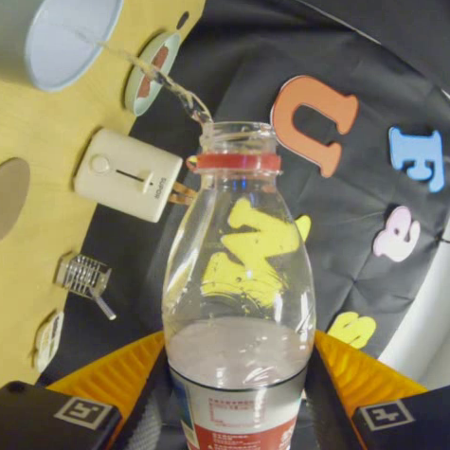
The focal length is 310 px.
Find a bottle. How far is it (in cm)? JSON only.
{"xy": [236, 281], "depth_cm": 9.7}
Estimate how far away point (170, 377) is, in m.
0.109
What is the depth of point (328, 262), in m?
1.054
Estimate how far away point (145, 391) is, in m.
0.083
